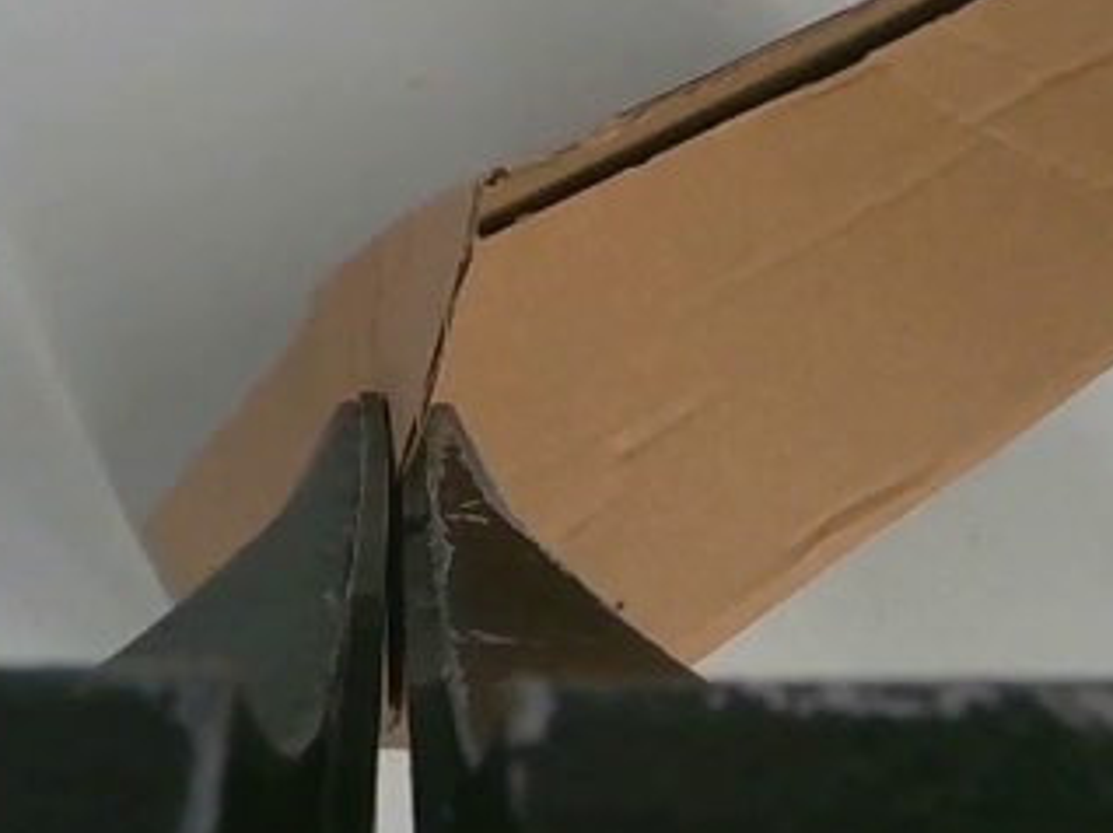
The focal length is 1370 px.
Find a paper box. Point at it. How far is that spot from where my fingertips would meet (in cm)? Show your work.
Where the fingertips would meet: pixel (393, 436), depth ~ 14.9 cm
Paper box: pixel (925, 246), depth ~ 21.6 cm
Forward = object depth - fingertip depth = 21.6 - 14.9 = 6.7 cm
Right of the fingertips ~ 8.3 cm
Down from the fingertips ~ -2.2 cm
Total distance = sqrt(forward**2 + right**2 + down**2) = sqrt(6.7**2 + 8.3**2 + (-2.2)**2) = 10.9 cm
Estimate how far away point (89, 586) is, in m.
0.35
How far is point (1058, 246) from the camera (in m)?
0.23
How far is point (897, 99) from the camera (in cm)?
22.0
